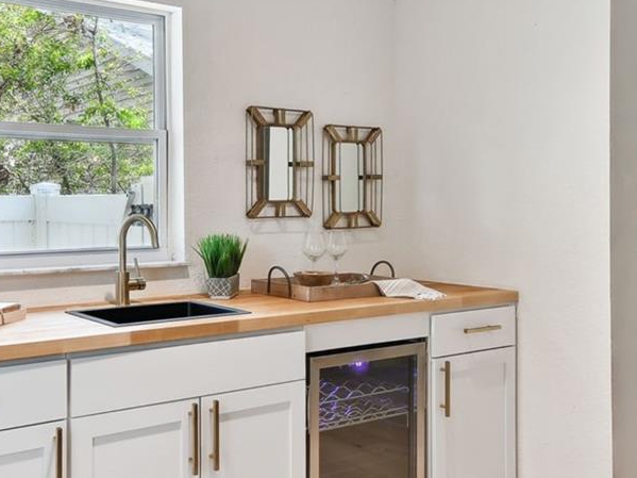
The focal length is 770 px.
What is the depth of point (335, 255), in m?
3.061
